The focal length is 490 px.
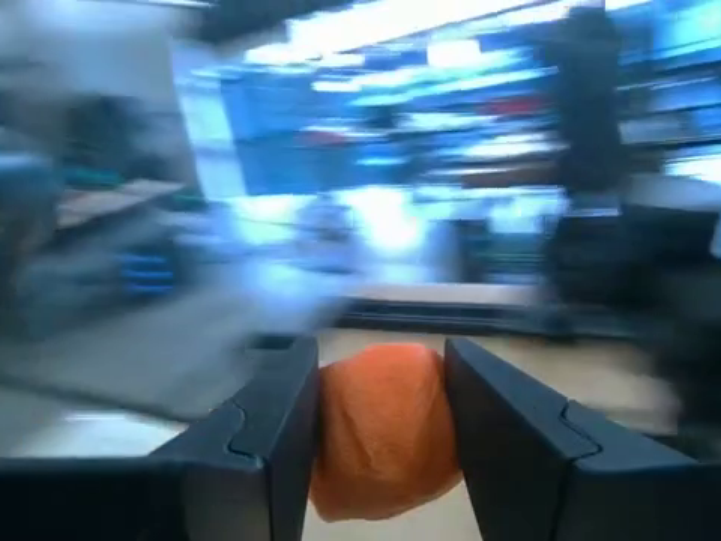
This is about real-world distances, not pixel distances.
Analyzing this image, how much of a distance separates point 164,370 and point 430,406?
2826 mm

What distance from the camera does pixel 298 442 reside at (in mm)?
76

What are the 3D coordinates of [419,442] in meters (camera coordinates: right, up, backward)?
(0.011, -0.032, -0.091)

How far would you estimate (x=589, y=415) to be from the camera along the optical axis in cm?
7.0

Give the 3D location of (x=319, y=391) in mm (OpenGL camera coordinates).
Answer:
(-8, -24, -95)

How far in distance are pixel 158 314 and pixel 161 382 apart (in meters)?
1.05

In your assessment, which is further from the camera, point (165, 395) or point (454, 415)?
point (165, 395)

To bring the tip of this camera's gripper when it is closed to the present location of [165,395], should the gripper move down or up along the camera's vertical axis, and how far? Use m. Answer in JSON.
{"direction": "down", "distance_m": 0.608}

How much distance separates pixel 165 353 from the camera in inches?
112.17

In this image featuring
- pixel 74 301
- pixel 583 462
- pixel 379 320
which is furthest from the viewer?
pixel 74 301

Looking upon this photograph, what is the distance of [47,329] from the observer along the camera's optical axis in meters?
3.43

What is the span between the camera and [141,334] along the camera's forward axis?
124.69 inches

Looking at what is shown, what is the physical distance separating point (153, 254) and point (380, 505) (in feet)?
13.43

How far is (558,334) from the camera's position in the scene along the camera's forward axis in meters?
0.70

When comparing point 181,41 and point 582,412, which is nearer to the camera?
point 582,412

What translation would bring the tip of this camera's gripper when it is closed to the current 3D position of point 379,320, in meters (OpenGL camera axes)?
(0.024, -0.064, -0.708)

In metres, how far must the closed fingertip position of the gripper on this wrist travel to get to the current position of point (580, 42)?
0.48

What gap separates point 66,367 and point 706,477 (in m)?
3.39

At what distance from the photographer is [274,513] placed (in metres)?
0.06

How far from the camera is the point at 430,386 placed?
9.6 cm

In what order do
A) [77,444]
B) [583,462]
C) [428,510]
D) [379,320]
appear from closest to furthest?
[583,462] < [77,444] < [428,510] < [379,320]

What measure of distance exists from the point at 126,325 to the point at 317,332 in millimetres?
2962

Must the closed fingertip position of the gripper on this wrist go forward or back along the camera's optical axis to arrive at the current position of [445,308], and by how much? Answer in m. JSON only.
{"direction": "forward", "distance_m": 0.715}

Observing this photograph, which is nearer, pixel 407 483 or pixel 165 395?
pixel 407 483

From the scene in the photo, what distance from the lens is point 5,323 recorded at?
3334 mm

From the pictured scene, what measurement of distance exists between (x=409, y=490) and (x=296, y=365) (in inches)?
1.25

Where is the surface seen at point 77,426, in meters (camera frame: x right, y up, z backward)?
(-0.251, -0.138, -0.417)
